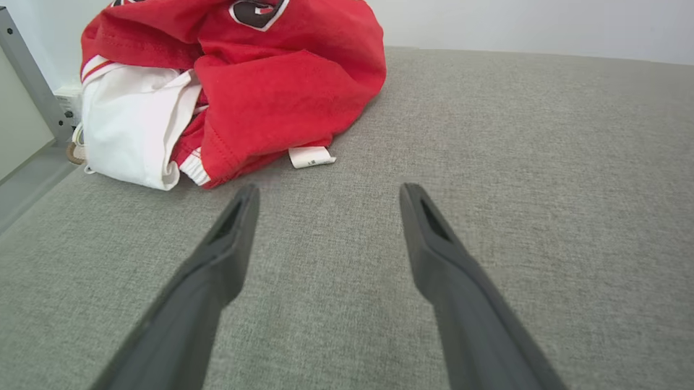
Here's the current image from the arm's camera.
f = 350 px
Operator: hey which is further back, the garment located at (254, 61) or point (35, 193)
Robot: Looks like point (35, 193).
Operator: How much distance separates the camera from the grey post located at (19, 66) (cm)?
Robot: About 62.7 centimeters from the camera.
Operator: Please estimate how far the garment located at (254, 61) lies from the grey post located at (19, 66). Measure in cm.
Robot: Just about 74.3 centimeters.
